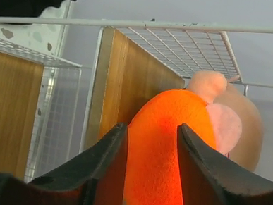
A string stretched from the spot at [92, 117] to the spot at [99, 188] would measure 11.1 centimeters.
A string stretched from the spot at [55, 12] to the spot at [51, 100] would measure 15.0 centimeters.
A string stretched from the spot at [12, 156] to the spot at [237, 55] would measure 36.6 centimeters.
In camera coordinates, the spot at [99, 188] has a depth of 7.1 centimeters.
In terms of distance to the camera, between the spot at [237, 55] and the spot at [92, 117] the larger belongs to the spot at [237, 55].
